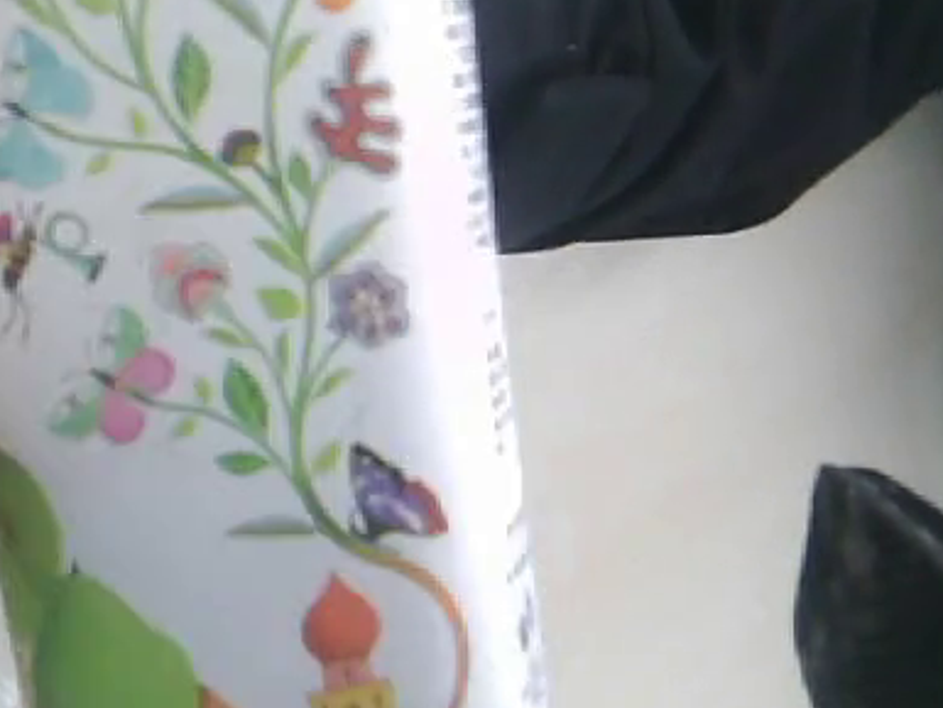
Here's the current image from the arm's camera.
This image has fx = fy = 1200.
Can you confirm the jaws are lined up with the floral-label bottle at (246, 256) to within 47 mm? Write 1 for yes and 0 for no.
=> 1
